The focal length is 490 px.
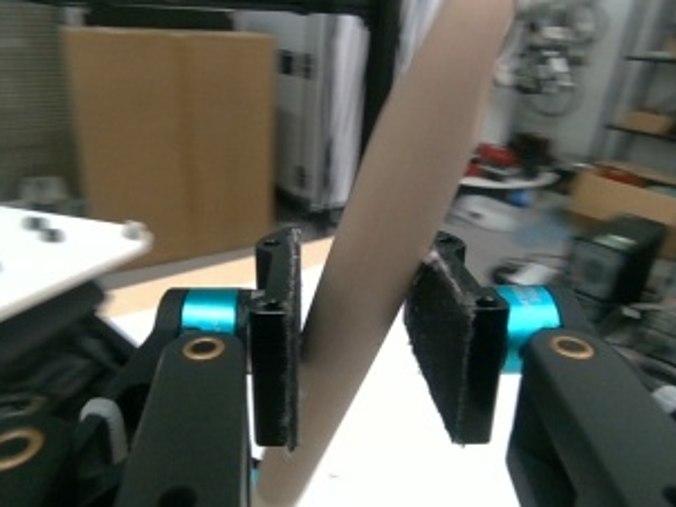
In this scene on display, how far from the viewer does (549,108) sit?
10.490ft

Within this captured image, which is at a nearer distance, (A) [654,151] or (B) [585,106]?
(A) [654,151]

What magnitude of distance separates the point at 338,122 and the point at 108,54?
27.40 inches

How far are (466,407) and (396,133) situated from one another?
0.05 metres

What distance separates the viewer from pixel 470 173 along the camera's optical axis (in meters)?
2.83

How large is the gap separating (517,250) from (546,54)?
1328 mm

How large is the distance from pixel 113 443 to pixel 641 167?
3.21m

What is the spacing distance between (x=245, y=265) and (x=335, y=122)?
0.74 meters

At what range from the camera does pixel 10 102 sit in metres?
2.20

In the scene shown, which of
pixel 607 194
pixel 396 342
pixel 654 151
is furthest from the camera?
pixel 654 151

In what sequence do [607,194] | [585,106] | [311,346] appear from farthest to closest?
1. [585,106]
2. [607,194]
3. [311,346]

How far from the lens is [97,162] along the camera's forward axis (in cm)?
144.9

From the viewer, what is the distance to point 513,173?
9.257ft

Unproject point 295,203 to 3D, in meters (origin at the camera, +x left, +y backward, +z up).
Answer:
(0.225, -2.527, 0.263)

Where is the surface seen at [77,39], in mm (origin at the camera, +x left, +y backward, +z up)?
(725, -1299, 598)

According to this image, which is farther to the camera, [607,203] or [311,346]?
[607,203]

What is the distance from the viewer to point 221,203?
174.4cm

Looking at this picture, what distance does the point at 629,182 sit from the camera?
2.46m

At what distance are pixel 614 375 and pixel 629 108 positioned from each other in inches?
133.59

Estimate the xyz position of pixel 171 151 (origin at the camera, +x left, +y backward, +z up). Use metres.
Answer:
(0.547, -1.566, 0.336)

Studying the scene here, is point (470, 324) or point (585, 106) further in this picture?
point (585, 106)

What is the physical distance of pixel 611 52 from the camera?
9.465 ft

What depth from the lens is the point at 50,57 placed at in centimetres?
222.7
